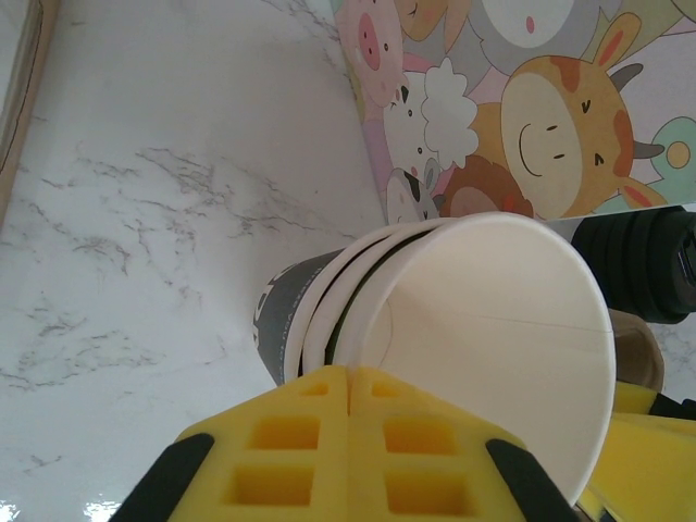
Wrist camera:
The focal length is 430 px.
Range to the spot at pixel (x=556, y=438)? Give it in inches. Use a full sentence.
Answer: The spot at pixel (x=556, y=438) is at a depth of 5.1 in.
The spot at pixel (x=402, y=360) closer than the spot at pixel (x=595, y=52)?
Answer: no
Using depth, how far is the spot at pixel (x=207, y=289) from the spot at pixel (x=402, y=360)? Give it in inches. Use a full sentence.
Answer: The spot at pixel (x=207, y=289) and the spot at pixel (x=402, y=360) are 4.6 in apart.
Find the distance between the spot at pixel (x=595, y=52) and the cartoon bag at (x=522, y=121). Give it in inches. Use a full sentence.
Answer: distance from the spot at pixel (x=595, y=52) to the cartoon bag at (x=522, y=121) is roughly 1.4 in
The cartoon bag at (x=522, y=121) is how far from the camera? Give it in inches. Use a full sentence.
Answer: Along the camera's viewing axis, the cartoon bag at (x=522, y=121) is 6.3 in out.
